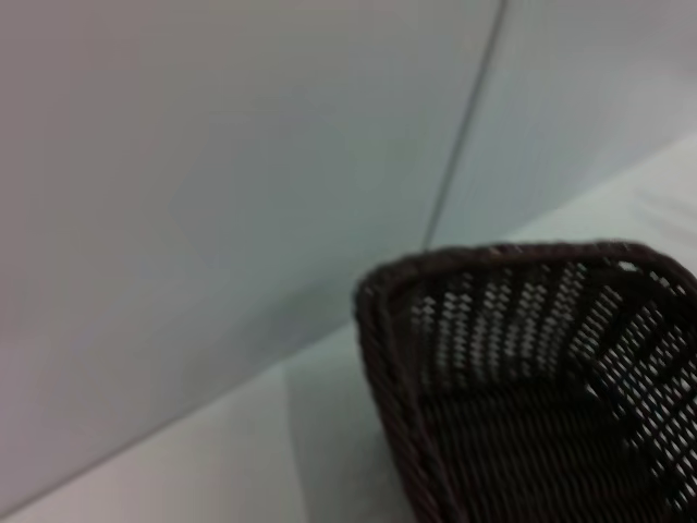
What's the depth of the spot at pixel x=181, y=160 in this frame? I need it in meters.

about 0.339 meters

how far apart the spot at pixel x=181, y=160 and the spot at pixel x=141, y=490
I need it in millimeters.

about 262 millimeters

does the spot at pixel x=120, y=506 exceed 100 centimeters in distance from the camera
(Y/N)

N

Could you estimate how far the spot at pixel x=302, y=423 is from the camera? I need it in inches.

about 21.1 inches

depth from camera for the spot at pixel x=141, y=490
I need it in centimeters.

about 47.7 centimeters

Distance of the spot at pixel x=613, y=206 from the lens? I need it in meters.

about 0.787 meters

